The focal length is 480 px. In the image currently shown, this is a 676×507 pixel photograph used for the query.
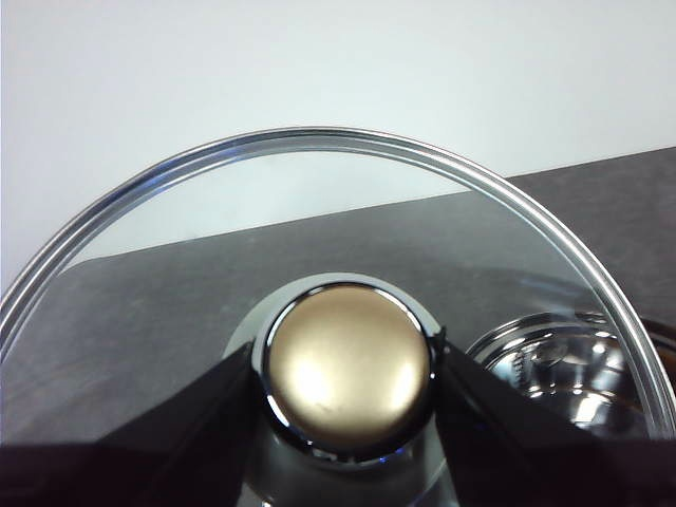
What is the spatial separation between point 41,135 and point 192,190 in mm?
231

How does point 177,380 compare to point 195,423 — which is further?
point 177,380

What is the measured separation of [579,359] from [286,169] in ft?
1.849

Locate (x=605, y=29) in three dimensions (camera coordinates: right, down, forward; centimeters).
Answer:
(40.3, -35.0, 74.7)

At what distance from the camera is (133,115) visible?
28.84 inches

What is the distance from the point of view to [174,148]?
769 millimetres

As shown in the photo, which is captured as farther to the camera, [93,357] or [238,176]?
[238,176]

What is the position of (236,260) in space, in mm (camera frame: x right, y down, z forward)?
(-185, 10, 808)

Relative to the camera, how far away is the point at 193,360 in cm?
64.1

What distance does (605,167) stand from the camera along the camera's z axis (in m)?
0.881

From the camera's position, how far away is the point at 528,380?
0.425 metres

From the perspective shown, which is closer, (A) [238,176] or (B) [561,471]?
(B) [561,471]

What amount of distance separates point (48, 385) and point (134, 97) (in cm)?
42.4

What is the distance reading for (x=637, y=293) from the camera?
62.2 cm

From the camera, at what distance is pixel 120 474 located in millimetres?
61

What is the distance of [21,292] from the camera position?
15.3 centimetres

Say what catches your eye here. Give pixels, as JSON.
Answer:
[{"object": "glass lid", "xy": [317, 137]}]

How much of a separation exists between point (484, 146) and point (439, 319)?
0.359 metres
